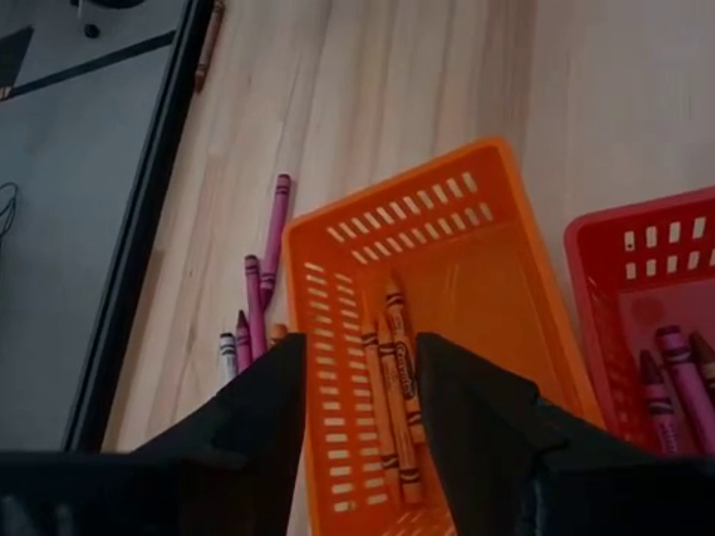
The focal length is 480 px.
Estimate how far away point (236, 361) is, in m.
0.301
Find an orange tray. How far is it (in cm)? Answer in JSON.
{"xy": [437, 228], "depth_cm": 24.1}
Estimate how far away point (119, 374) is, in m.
0.355
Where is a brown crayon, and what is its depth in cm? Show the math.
Location: (393, 295)
Opposite edges: (389, 278), (422, 443)
Span in the image = sqrt((422 - 389)^2 + (443 - 278)^2) = 168 px
True span ≈ 8.5 cm
Depth = focal length * true span / span in the image = 480 * 8.5 / 168 = 24.3 cm
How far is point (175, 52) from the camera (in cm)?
41.1
